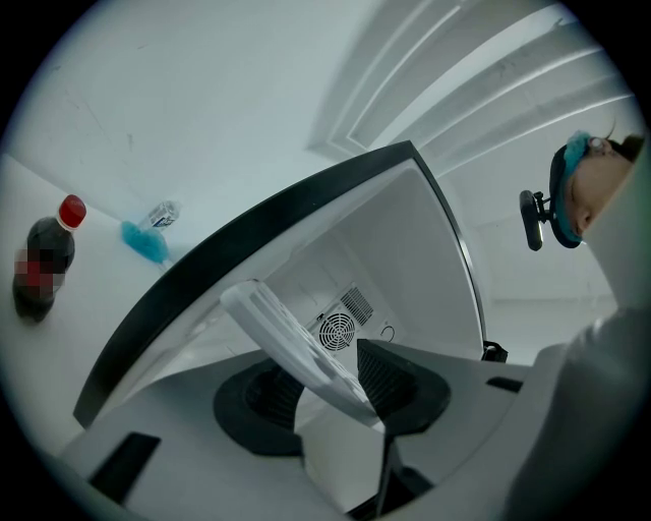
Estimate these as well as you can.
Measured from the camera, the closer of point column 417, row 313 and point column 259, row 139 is point column 417, row 313.
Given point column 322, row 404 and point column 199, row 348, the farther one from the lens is point column 322, row 404.
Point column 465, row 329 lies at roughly 0.208 m from the camera.
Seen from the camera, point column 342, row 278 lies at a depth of 0.320 m.
